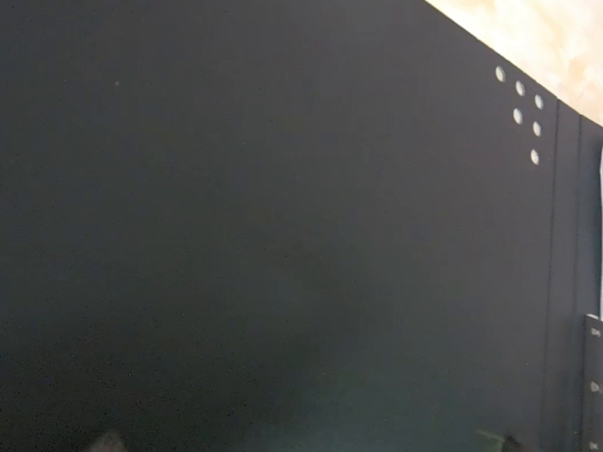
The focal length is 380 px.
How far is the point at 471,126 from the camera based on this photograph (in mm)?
172

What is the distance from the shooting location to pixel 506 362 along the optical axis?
6.32 inches

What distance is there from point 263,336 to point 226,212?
3.8 cm

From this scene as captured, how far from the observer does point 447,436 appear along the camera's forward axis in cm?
14.2

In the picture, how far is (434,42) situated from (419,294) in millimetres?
104

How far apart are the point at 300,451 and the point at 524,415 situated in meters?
0.106

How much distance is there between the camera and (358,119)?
14.6 cm

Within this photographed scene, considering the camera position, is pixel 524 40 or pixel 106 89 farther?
pixel 524 40

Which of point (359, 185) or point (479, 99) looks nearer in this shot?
point (359, 185)

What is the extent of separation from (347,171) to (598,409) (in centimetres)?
16.7

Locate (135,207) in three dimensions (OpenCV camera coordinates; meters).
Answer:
(-0.047, -0.005, 0.109)

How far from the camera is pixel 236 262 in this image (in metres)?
0.119

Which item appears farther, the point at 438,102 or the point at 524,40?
the point at 524,40

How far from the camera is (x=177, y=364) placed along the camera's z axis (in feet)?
0.353

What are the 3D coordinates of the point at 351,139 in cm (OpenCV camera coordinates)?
(1.9, -3.0, 14.4)

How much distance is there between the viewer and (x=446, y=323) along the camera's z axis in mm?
150

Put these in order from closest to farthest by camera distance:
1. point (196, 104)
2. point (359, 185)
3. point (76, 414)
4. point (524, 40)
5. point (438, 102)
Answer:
point (76, 414) → point (196, 104) → point (359, 185) → point (438, 102) → point (524, 40)

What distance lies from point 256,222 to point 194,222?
19 mm

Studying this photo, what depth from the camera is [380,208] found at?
144mm

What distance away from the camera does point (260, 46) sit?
0.133 m

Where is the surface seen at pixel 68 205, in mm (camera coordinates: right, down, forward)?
(-61, -5, 102)

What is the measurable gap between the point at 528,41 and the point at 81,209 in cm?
22.2

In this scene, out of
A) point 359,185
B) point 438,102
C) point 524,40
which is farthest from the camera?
point 524,40
